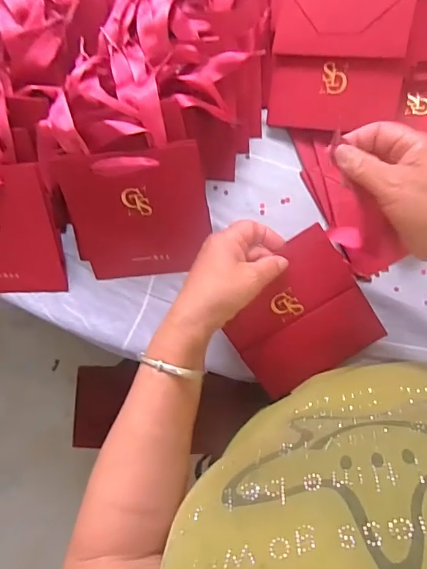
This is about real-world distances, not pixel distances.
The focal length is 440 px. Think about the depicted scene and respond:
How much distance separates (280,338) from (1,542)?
1481mm

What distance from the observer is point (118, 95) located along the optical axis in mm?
444

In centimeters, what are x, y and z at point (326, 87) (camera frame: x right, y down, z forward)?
(12.3, -21.1, 47.1)

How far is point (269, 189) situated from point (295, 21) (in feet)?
0.583

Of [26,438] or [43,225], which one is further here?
[26,438]

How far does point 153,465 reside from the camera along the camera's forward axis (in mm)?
333

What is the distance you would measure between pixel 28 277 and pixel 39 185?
0.358 feet

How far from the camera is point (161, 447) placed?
0.338 m

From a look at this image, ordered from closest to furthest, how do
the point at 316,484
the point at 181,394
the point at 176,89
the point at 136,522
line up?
the point at 316,484 → the point at 136,522 → the point at 181,394 → the point at 176,89

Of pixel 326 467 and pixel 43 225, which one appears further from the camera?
pixel 43 225

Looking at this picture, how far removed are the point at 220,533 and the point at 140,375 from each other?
0.163 metres

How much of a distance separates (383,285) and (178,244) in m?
0.228

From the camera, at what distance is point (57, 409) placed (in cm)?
148.1

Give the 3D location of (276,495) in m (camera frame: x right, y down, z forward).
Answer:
(0.033, 0.110, 0.223)

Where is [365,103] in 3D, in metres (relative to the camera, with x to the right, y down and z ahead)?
(0.159, -0.188, 0.452)

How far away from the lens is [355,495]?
0.689ft

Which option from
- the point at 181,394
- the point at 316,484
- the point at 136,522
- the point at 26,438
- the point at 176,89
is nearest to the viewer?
the point at 316,484

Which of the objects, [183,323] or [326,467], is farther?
[183,323]

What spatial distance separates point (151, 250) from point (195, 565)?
0.339m

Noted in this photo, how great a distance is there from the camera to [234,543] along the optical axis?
21.0 centimetres

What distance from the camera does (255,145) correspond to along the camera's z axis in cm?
51.7

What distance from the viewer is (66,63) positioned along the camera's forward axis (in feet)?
1.628

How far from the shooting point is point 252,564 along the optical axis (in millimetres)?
199
